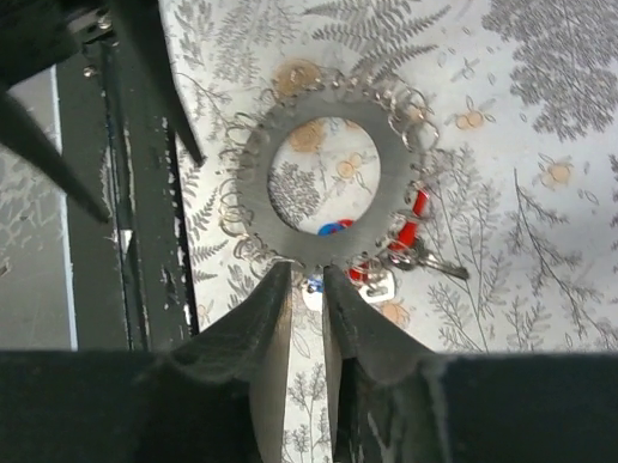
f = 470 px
- How far is it from pixel (41, 176) over to pixel (380, 131) in inches? Just the number.
= 13.1
- Which of the two, pixel (41, 176) or pixel (252, 172), is further from the camera?
= pixel (41, 176)
- How far from the camera would you say pixel (438, 221) is in inches? Just the number.
= 11.9
- From the camera, how far is pixel (331, 108) in inches? Just the number.
= 13.3
